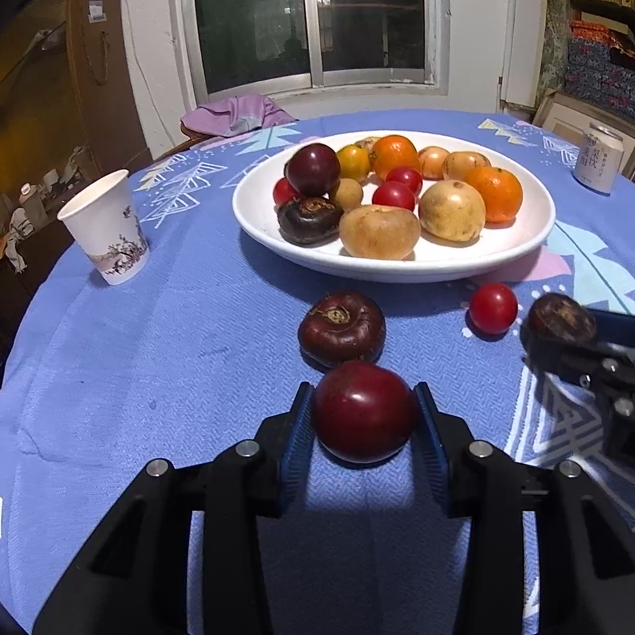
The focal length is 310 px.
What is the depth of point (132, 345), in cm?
15.8
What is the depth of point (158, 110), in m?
0.872
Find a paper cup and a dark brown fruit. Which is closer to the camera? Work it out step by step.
Paper cup: pixel (107, 229), depth ≈ 17.0 cm
Dark brown fruit: pixel (342, 328), depth ≈ 14.0 cm
Comparison: 14.0 < 17.0
Closer: dark brown fruit
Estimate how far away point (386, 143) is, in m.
0.237
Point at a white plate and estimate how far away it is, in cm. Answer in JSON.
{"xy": [431, 263], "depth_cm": 13.9}
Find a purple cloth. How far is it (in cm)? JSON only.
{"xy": [229, 117], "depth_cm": 81.6}
